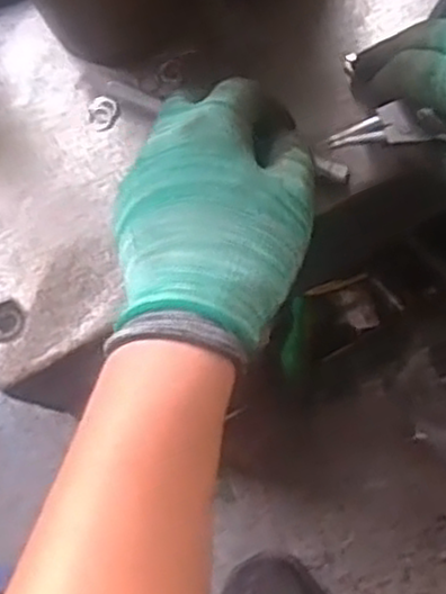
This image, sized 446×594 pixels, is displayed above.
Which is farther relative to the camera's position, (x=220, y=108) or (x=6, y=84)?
(x=6, y=84)

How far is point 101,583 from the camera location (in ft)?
1.039

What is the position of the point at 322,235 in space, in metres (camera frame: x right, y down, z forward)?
(0.105, -0.064, 0.826)

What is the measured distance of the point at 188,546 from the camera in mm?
338

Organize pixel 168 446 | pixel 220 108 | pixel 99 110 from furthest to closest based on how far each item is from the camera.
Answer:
pixel 99 110 → pixel 220 108 → pixel 168 446

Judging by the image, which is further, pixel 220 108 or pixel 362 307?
pixel 362 307

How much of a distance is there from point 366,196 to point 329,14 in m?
0.364

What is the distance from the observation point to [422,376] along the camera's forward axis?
2.483ft

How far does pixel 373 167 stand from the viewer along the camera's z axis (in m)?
0.428

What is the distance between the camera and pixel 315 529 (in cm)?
81.6

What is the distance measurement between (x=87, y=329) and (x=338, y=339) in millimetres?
431

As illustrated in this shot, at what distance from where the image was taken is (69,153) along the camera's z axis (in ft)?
1.521

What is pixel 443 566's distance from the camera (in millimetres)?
785

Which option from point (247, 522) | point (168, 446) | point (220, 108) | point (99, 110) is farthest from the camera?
point (247, 522)

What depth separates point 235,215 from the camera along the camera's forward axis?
0.347 metres

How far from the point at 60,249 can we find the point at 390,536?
50.9cm

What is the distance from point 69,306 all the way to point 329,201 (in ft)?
0.489

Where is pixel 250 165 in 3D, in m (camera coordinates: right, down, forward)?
(0.013, -0.059, 0.359)

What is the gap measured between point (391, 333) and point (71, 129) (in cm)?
47.2

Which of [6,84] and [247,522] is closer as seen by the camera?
[6,84]

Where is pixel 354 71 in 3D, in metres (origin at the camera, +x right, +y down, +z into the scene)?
(0.074, -0.129, 0.440)

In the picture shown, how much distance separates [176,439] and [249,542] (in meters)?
0.515

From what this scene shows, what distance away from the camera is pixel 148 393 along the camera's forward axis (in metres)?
0.333
